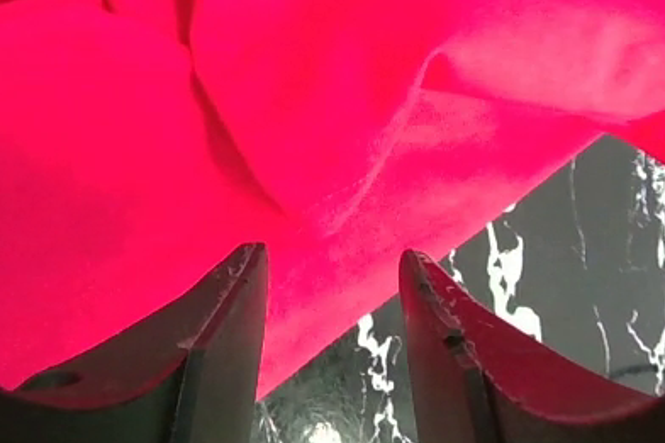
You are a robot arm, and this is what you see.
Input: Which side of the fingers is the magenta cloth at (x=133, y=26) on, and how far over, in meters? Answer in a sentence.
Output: It's 0.045 meters to the left.
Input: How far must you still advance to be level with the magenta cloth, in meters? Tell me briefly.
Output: Looks like 0.041 meters.
